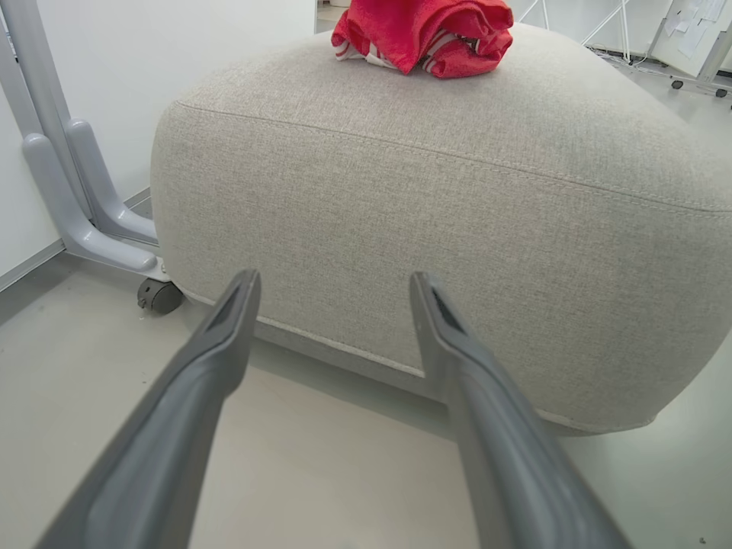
Now find how far the spot at x=672, y=245 is from the spot at x=280, y=158. Give it in mm. Just the number.
Answer:
281
Find a grey partition post. Give the pixel, then the depth in mm.
Answer:
x=78, y=198, 492 mm
What distance separates the seat at x=446, y=198 from the camera (mm)? Just the number.
Answer:
278
Where in the image do you see a caster, and how far from the camera (in mm)?
Answer:
x=158, y=296, 492 mm
